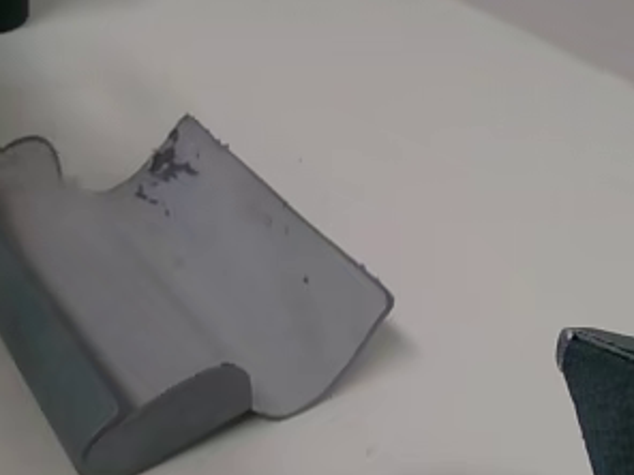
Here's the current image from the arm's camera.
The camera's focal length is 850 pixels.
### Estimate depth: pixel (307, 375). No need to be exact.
30 cm

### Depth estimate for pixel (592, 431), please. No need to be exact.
10 cm

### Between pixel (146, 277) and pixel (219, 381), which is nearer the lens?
Pixel (219, 381)

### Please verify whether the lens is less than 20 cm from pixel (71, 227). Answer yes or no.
No

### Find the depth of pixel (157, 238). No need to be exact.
35 cm

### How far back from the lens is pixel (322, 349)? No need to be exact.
30 cm

